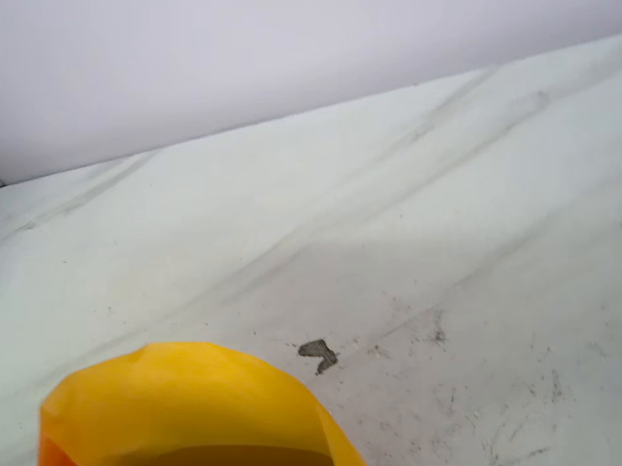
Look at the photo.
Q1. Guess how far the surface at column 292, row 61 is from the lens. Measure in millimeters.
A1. 502 mm.

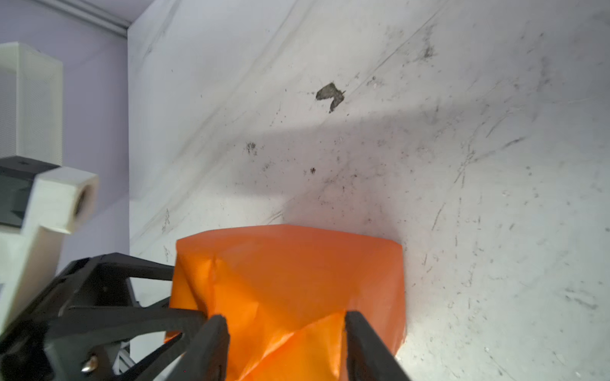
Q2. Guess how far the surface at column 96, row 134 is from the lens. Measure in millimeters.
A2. 539 mm.

